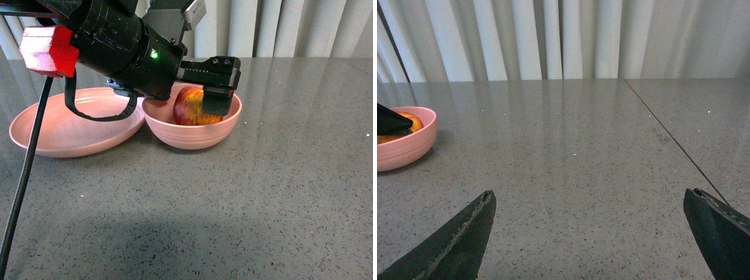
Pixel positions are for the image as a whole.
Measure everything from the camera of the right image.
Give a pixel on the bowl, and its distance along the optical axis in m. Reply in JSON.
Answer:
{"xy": [403, 143], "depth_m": 0.286}

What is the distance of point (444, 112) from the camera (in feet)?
1.667

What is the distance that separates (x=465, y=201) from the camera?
27.2cm

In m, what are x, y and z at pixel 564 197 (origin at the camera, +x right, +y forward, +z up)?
(0.001, 0.276, -0.065)

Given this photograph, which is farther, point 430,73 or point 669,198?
point 430,73

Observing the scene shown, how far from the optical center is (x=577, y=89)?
634 millimetres

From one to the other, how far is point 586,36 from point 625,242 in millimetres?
621

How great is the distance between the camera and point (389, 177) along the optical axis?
1.022 ft

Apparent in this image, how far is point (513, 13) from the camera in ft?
2.088

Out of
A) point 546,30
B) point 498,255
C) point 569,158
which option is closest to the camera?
point 498,255

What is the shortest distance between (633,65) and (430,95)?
23.45 inches

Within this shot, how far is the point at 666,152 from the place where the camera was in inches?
14.13

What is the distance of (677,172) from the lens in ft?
1.031

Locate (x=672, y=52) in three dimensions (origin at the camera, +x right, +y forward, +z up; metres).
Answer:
(0.338, 0.719, 0.281)

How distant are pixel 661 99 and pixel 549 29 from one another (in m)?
0.366

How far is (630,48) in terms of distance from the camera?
0.701 metres

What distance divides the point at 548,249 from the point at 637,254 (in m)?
0.082

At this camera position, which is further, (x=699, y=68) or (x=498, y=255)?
(x=699, y=68)
